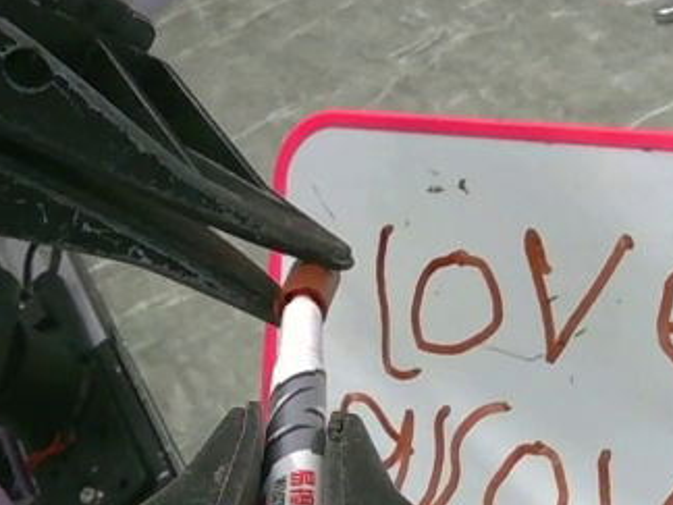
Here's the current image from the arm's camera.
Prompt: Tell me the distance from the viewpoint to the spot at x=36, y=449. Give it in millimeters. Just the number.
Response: 548

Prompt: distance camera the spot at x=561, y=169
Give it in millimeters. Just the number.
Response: 278

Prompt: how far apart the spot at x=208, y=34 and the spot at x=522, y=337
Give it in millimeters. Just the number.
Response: 472

